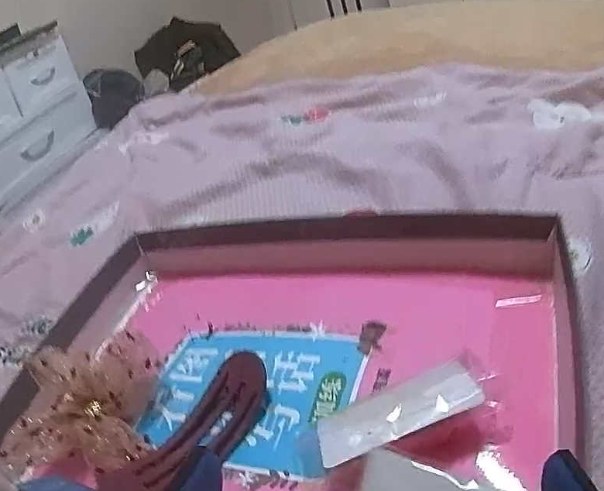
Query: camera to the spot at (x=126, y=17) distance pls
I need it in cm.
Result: 205.2 cm.
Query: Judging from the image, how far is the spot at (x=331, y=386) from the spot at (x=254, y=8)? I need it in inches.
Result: 129.3 in.
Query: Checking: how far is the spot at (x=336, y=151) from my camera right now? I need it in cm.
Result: 42.3 cm.
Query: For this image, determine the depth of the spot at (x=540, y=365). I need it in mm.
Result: 197 mm.
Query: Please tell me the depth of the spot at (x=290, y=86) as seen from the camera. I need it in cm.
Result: 65.8 cm.
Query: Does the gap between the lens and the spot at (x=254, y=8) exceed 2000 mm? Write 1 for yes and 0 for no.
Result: 1
